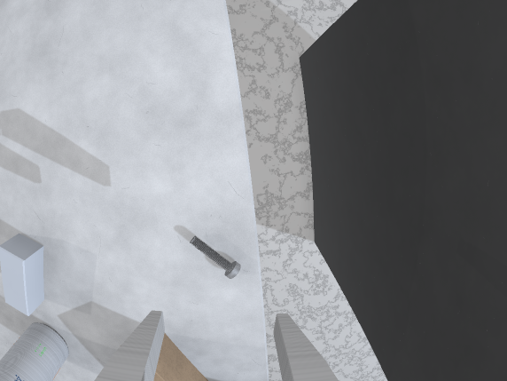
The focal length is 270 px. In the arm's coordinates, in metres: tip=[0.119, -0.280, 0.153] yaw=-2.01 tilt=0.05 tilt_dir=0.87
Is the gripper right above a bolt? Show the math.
Bolt: pixel (216, 257)
Spot straight below the gripper: (226, 250)
Error right in the picture ≈ -0.007 m
Error up in the picture ≈ -0.001 m
Picture right, in the arm's axes = (cos(yaw), sin(yaw)) = (cos(-2.01), sin(-2.01)) = (-0.425, -0.905)
Picture up, in the arm's axes = (-sin(yaw), cos(yaw)) = (0.905, -0.425)
Move = error right * picture right + error up * picture up = -0.007 * (-0.425, -0.905) + (-0.001) * (0.905, -0.425) = (0.002, 0.007) m
Target = tip + move = (0.119, -0.280) + (0.002, 0.007) = (0.121, -0.273) m
Distance to move = sqrt(0.002^2 + 0.007^2) = 0.007 m
Lined up (within 0.02 m)? 0.007 < 0.02, so yes
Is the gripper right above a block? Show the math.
Block: pixel (22, 273)
Spot straight below the gripper: (226, 250)
Error right in the picture ≈ -0.195 m
Error up in the picture ≈ -0.024 m
Picture right, in the arm's axes = (cos(yaw), sin(yaw)) = (cos(-2.01), sin(-2.01)) = (-0.425, -0.905)
Picture up, in the arm's axes = (-sin(yaw), cos(yaw)) = (0.905, -0.425)
Move = error right * picture right + error up * picture up = -0.195 * (-0.425, -0.905) + (-0.024) * (0.905, -0.425) = (0.061, 0.187) m
Target = tip + move = (0.119, -0.280) + (0.061, 0.187) = (0.180, -0.093) m
Distance to move = sqrt(0.061^2 + 0.187^2) = 0.197 m
Lined up (within 0.02 m)? 0.197 >= 0.02, so no
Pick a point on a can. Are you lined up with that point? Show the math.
Can: pixel (27, 371)
Spot straight below the gripper: (226, 250)
Error right in the picture ≈ -0.210 m
Error up in the picture ≈ -0.133 m
Picture right, in the arm's axes = (cos(yaw), sin(yaw)) = (cos(-2.01), sin(-2.01)) = (-0.425, -0.905)
Picture up, in the arm's axes = (-sin(yaw), cos(yaw)) = (0.905, -0.425)
Move = error right * picture right + error up * picture up = -0.210 * (-0.425, -0.905) + (-0.133) * (0.905, -0.425) = (-0.031, 0.247) m
Target = tip + move = (0.119, -0.280) + (-0.031, 0.247) = (0.088, -0.033) m
Distance to move = sqrt((-0.031)^2 + 0.247^2) = 0.249 m
Lined up (within 0.02 m)? 0.249 >= 0.02, so no
